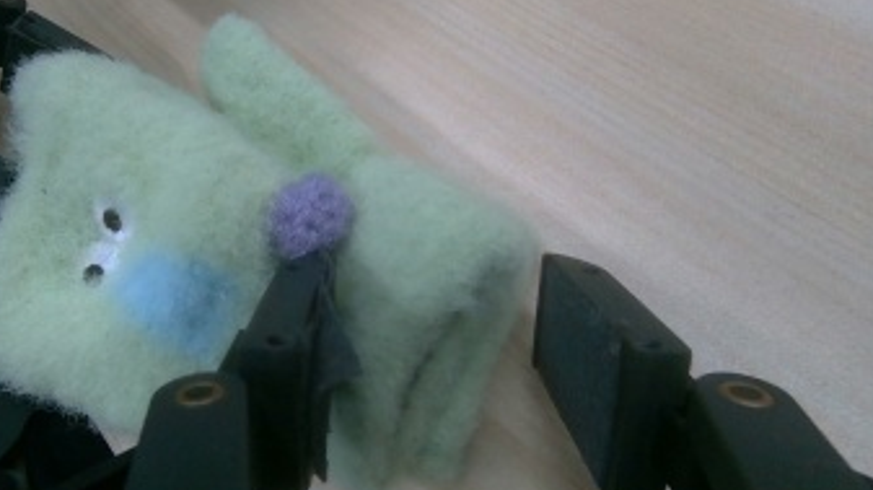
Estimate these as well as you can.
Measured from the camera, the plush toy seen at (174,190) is 10.8 cm away.
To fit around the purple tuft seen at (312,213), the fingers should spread 1.6 cm.
